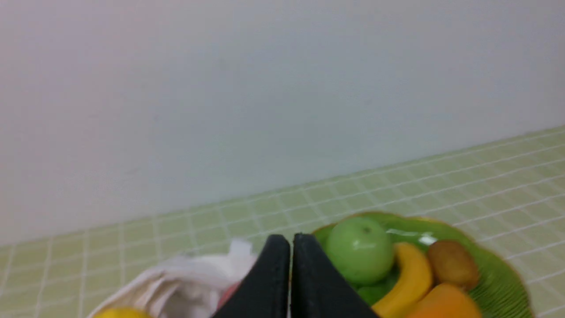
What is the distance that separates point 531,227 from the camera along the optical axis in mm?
552

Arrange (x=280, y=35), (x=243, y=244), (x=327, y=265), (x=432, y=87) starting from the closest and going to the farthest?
(x=327, y=265) < (x=243, y=244) < (x=280, y=35) < (x=432, y=87)

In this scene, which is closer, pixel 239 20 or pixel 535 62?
pixel 239 20

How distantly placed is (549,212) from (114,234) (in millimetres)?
627

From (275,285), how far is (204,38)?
0.454m

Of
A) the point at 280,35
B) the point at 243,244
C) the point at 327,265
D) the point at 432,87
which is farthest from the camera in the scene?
the point at 432,87

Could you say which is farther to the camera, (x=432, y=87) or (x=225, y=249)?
(x=432, y=87)

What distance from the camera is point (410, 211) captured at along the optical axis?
58.9cm

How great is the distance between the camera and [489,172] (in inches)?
26.54

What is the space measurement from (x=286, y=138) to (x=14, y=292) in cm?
40.3

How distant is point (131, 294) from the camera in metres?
0.373

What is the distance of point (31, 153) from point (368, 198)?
0.466m

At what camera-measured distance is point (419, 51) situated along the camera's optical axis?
0.610 m

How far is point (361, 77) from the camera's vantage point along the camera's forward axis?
599mm

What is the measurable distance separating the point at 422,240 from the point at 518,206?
0.679 ft

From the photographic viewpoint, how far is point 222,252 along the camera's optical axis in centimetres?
53.0

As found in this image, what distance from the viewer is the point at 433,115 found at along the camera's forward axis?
69.0cm

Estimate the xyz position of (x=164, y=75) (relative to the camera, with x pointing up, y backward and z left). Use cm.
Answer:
(11.0, -49.8, 15.0)

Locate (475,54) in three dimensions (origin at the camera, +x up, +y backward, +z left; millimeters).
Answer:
(177, -651, -311)

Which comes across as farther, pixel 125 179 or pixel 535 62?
pixel 535 62

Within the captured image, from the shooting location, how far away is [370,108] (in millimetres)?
635

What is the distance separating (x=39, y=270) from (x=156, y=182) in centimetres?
18.2

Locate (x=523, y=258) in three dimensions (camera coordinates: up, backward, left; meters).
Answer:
(-0.118, -0.501, -0.299)
